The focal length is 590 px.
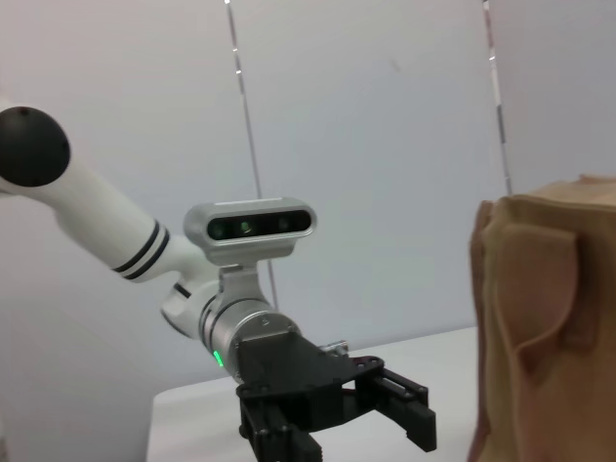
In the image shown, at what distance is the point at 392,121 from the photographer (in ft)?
3.058

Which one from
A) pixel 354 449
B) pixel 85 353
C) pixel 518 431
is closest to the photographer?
pixel 518 431

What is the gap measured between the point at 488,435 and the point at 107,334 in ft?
2.029

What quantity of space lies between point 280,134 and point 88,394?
46.0 centimetres

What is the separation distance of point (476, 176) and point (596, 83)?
0.724 feet

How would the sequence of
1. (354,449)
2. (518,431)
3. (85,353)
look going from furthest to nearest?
(85,353)
(354,449)
(518,431)

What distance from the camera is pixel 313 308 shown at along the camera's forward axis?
90.0cm

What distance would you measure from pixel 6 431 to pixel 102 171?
1.235 ft

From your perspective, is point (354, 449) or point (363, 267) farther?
point (363, 267)

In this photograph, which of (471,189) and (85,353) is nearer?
(85,353)

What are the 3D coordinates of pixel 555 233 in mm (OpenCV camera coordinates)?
(135, 2, 322)

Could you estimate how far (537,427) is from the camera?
328mm

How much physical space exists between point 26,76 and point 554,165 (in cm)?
76.2

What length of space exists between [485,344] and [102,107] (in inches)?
25.65

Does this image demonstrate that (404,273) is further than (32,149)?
Yes

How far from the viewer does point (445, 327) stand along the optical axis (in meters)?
0.949

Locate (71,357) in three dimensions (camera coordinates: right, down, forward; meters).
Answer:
(-0.326, 0.175, 0.827)

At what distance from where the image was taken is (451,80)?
0.956 metres

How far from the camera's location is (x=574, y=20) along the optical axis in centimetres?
86.2

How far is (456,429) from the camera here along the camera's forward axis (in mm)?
578

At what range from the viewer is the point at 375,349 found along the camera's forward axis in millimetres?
901

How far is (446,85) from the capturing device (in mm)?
954

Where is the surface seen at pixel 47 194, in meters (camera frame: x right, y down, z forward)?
(-0.208, -0.029, 0.480)
